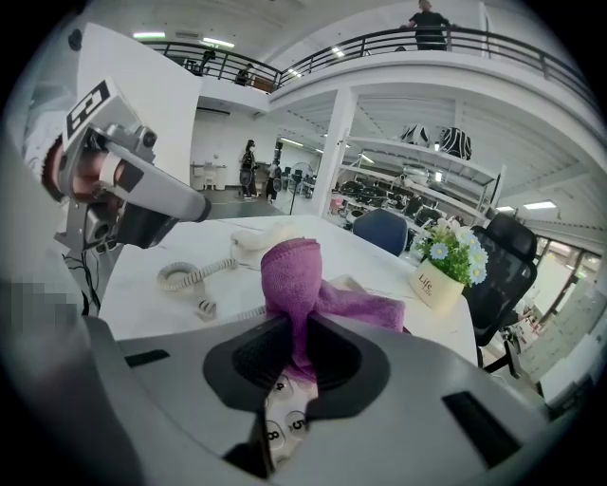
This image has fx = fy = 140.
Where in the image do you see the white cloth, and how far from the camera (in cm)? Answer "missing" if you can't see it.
missing
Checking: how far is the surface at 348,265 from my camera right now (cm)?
33.8 centimeters
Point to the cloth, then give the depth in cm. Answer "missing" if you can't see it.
296,275, 9.5 centimeters
